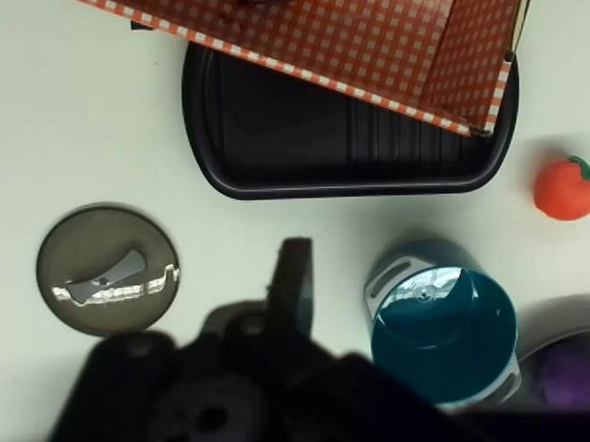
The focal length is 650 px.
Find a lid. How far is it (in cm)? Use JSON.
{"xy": [107, 266], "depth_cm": 53.2}
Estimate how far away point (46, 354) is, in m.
0.55
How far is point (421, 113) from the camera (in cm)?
38.8
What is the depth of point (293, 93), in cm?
51.4
